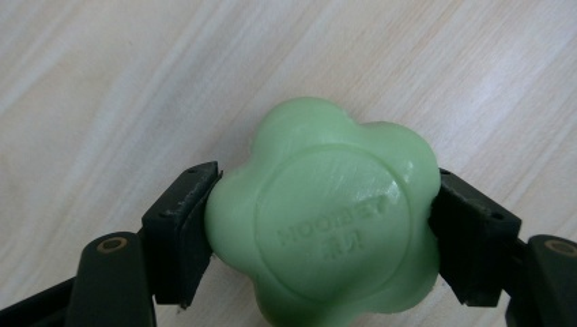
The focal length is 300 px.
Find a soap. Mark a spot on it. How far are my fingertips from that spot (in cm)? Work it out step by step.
Where the fingertips would meet: pixel (313, 183), depth ~ 11.4 cm
Soap: pixel (317, 214), depth ~ 7.3 cm
Forward = object depth - fingertip depth = 7.3 - 11.4 = -4.1 cm
Right of the fingertips ~ -0.2 cm
Down from the fingertips ~ 0.5 cm
Distance = sqrt(forward**2 + right**2 + down**2) = sqrt((-4.1)**2 + (-0.2)**2 + 0.5**2) = 4.1 cm
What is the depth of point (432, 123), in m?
0.12
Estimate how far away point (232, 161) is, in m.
0.12
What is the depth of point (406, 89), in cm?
11.5
